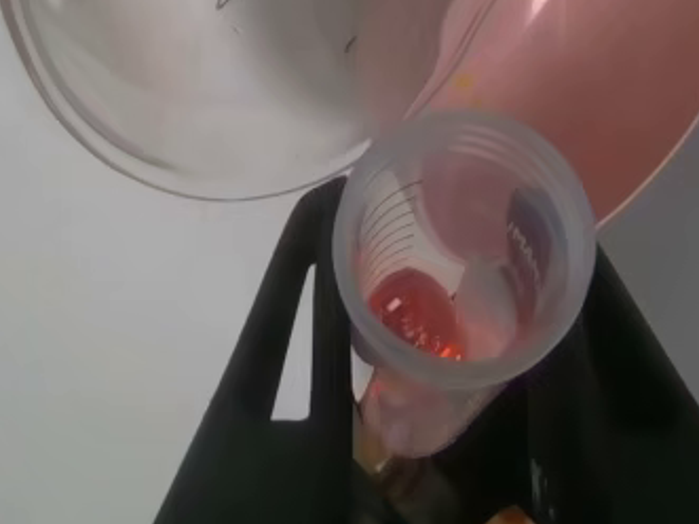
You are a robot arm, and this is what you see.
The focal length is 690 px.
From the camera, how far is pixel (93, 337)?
262 millimeters
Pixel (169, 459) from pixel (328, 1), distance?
227 millimeters
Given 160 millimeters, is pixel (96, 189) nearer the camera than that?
no
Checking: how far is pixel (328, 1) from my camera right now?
226 millimeters
